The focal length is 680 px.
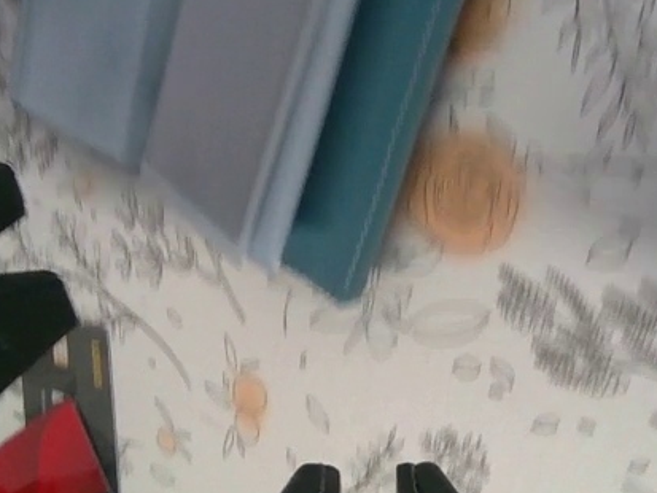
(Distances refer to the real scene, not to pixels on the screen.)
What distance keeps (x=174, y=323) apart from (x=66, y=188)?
65mm

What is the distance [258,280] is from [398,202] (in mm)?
50

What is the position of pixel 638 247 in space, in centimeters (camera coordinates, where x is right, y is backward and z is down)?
(6.1, -13.2, 0.0)

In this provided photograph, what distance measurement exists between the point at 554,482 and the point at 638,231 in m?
0.06

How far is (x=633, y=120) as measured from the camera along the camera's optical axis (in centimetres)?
13.0

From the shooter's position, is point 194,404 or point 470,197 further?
point 194,404

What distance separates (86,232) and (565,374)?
0.534ft

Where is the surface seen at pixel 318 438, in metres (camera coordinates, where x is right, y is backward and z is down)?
(-0.002, -0.184, 0.052)

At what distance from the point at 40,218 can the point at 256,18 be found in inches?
5.22

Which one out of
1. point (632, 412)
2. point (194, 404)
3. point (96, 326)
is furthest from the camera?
point (96, 326)

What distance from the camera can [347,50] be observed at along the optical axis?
0.471ft

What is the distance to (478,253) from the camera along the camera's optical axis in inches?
5.98

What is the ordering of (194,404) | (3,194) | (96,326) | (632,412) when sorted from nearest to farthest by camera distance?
(632,412) < (3,194) < (194,404) < (96,326)

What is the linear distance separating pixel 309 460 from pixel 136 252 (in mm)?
86

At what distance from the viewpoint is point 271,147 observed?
0.15 metres

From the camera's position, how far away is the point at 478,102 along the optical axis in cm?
14.8

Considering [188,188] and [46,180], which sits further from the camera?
[46,180]

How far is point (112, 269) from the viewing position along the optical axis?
0.23 metres

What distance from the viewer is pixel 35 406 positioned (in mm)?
262

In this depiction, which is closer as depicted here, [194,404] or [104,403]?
[194,404]

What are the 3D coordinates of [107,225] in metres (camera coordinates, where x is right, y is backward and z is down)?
(-0.072, -0.226, -0.007)

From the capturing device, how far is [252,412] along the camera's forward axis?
197 mm

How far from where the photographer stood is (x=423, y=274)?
16.0cm
